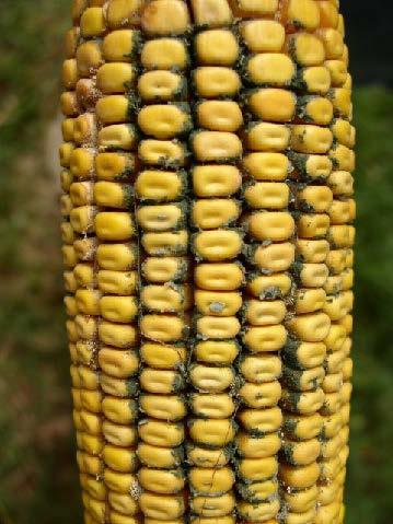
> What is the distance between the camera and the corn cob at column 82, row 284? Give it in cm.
16.9
